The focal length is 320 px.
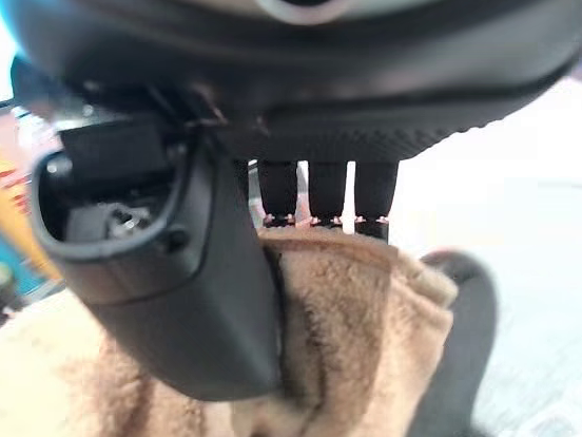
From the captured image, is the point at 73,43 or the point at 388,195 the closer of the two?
the point at 73,43

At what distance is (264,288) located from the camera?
84 mm

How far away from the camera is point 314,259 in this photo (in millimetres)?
94

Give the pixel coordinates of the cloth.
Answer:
(344, 322)

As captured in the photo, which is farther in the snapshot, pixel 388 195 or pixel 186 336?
pixel 388 195

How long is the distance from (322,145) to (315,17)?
3.0 centimetres

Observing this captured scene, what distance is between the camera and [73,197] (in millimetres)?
62

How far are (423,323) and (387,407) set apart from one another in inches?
1.09

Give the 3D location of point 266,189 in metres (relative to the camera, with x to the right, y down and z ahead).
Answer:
(-0.010, -0.011, 0.125)

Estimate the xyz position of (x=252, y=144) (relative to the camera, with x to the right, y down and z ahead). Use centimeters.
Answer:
(-0.9, -1.6, 7.1)

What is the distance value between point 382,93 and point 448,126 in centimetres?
1.6

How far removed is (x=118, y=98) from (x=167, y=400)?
0.077 metres

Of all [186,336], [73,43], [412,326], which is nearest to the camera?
[73,43]

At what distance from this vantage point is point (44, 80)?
0.181 ft

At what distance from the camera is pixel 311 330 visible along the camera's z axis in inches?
3.54

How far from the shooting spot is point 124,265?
0.057 metres

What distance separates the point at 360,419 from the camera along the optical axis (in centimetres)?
9.2

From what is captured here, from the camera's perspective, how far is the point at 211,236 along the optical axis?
0.063m
